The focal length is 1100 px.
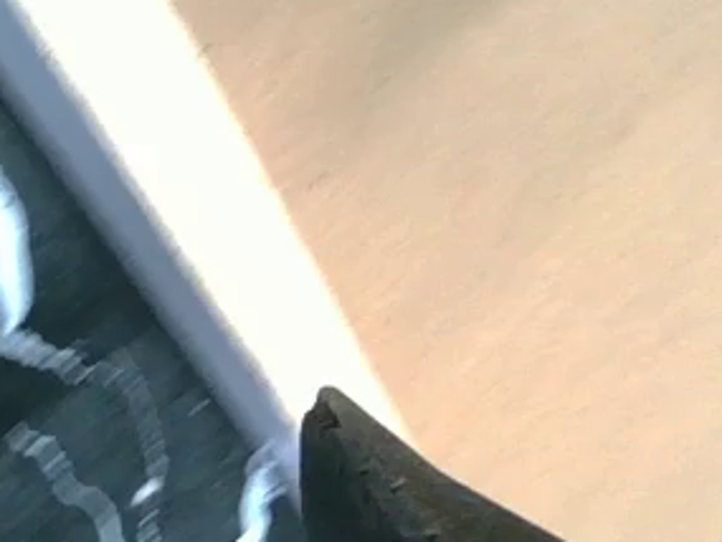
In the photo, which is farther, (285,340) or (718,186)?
(718,186)

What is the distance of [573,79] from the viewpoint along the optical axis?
0.683ft

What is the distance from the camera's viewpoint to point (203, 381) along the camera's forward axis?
0.177 m

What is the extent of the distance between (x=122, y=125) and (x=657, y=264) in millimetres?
162

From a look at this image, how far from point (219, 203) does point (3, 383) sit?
3.9 cm

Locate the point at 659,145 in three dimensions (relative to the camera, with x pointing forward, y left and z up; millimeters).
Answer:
(241, -60, 26)

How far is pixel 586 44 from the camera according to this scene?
20.8 cm

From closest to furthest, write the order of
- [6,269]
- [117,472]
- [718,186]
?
1. [6,269]
2. [117,472]
3. [718,186]

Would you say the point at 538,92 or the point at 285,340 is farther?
the point at 538,92

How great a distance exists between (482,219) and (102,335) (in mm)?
77

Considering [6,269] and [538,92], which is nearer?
[6,269]

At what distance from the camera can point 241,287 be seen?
158 mm

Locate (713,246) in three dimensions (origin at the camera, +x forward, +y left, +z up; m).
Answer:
(0.279, -0.082, 0.006)

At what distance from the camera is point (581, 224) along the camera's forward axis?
22.9 cm

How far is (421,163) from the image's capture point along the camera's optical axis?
0.184 meters

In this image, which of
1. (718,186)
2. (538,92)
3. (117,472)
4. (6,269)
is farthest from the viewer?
(718,186)

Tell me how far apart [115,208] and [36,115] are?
1.7 centimetres

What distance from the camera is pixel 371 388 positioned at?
19.5cm

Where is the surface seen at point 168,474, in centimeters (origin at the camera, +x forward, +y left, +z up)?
(17.9, 3.2, -3.4)

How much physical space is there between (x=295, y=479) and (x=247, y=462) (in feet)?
0.051

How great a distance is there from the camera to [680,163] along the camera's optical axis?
0.250 m

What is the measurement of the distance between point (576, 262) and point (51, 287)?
0.121m

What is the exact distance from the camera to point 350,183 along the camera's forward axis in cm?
17.1
